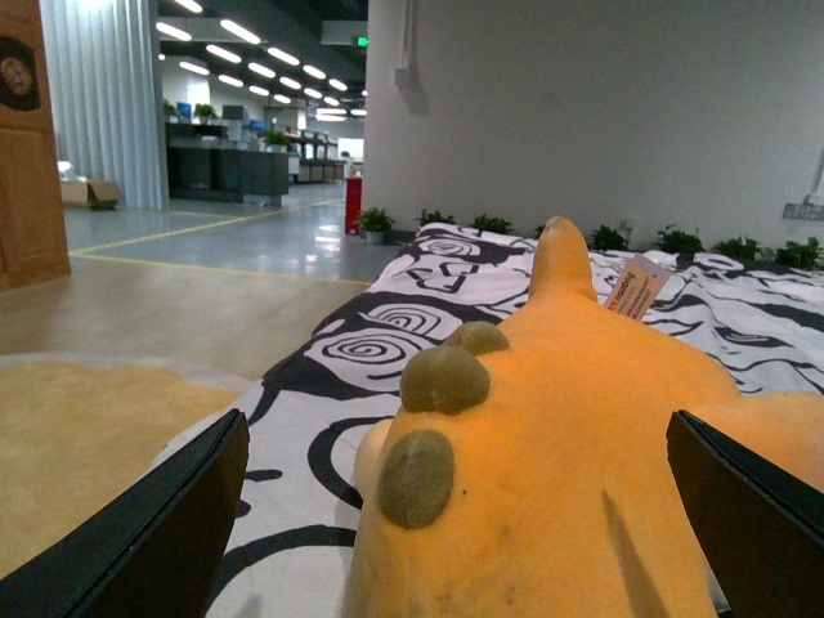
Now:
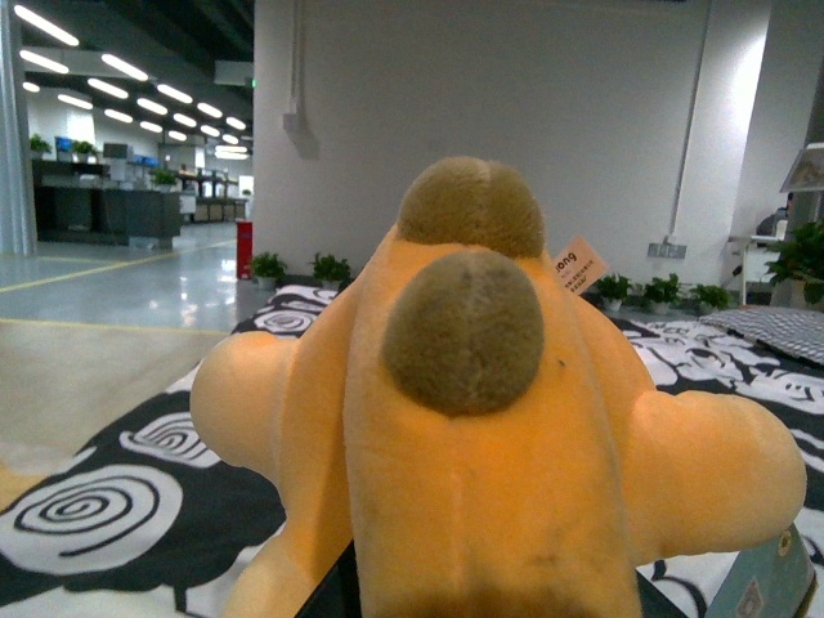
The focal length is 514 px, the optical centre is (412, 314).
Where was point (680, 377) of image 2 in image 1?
out of view
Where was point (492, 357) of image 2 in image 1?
moved
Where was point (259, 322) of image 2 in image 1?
[424, 243]
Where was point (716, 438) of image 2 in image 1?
out of view
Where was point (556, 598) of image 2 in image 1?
out of view
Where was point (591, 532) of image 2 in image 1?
on the gripper
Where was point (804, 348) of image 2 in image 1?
out of view
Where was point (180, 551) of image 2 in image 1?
hidden
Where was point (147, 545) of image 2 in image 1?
hidden
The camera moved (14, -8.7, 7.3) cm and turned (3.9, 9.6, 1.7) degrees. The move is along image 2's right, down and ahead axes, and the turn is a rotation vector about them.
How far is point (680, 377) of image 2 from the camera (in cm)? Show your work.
Match in image 1: out of view, so can't triangulate
Estimated depth ~ 88.7 cm
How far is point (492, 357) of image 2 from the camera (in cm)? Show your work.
Match in image 1: it moved, so can't triangulate
Estimated depth ~ 6.7 cm
